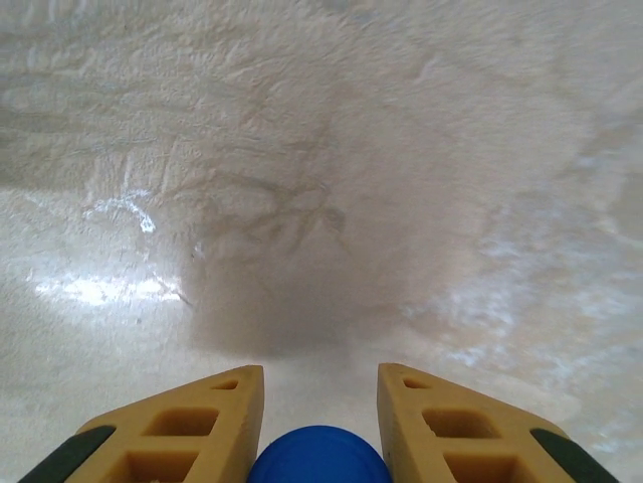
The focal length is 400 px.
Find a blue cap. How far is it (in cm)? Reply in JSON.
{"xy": [313, 453], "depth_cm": 7.6}
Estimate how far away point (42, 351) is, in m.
0.095
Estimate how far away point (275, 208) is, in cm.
8.3
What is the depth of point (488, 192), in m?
0.086
